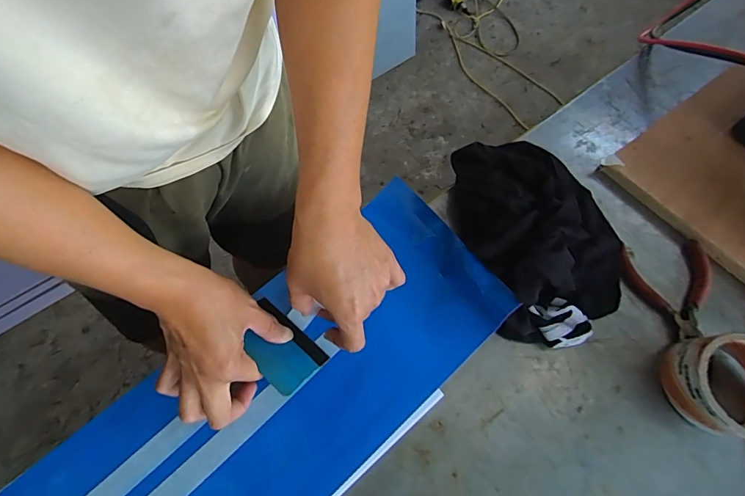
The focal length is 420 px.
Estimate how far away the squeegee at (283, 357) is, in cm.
42.3
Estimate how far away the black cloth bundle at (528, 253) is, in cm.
45.8
